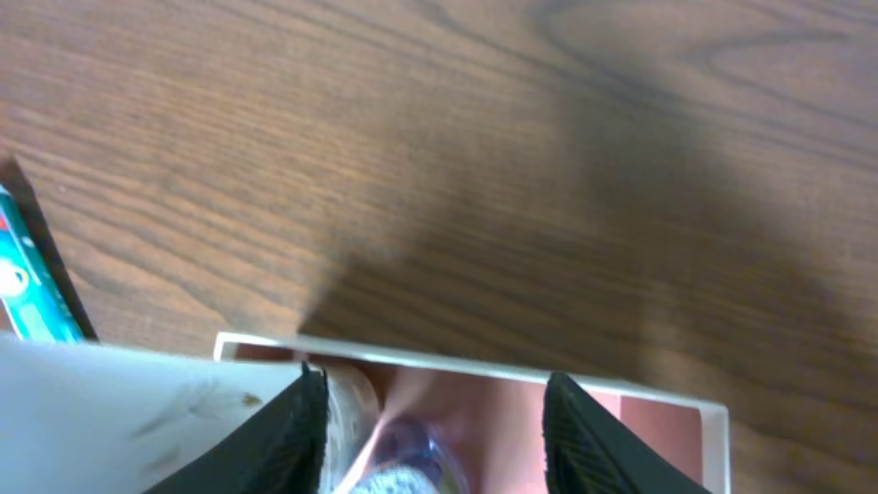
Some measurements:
> If we only count the gripper's forward direction, how far is the toothpaste tube from the fingertips? Round it.
13cm.
> Compared with the jaws, is the toothpaste tube on the left or the right?
Left.
